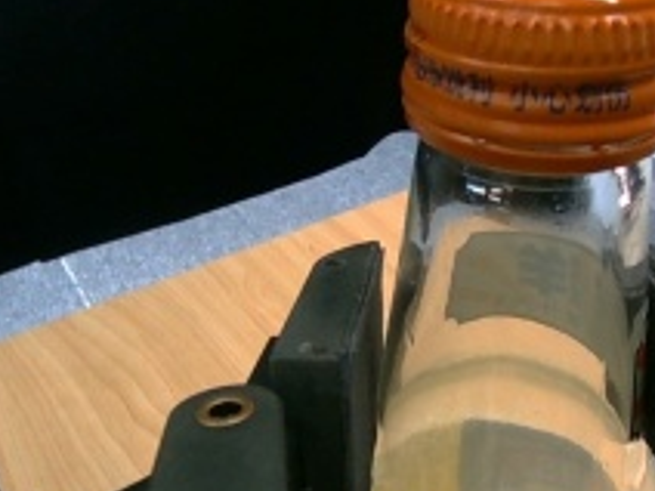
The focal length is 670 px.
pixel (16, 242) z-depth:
1309 mm
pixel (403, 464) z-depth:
84 mm
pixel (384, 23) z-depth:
1507 mm
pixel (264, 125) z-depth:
1475 mm
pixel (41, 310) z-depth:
1399 mm
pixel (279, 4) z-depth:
1354 mm
